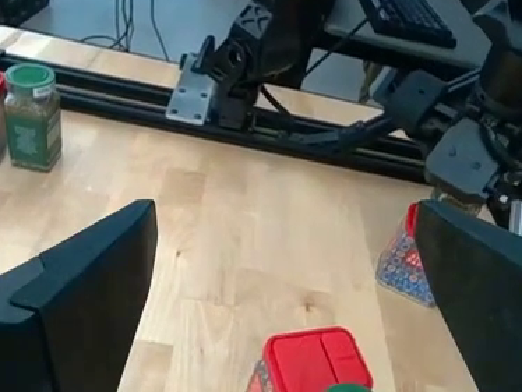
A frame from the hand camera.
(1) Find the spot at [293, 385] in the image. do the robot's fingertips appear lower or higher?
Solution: higher
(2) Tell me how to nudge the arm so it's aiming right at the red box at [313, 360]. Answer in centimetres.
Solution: right 3.4, down 17.1
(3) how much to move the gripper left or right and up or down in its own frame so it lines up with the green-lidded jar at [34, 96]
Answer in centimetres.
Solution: left 20.9, down 4.4
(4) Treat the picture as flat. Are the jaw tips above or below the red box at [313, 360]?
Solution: above
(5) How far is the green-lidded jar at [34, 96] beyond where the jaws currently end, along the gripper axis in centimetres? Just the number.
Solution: 31.9
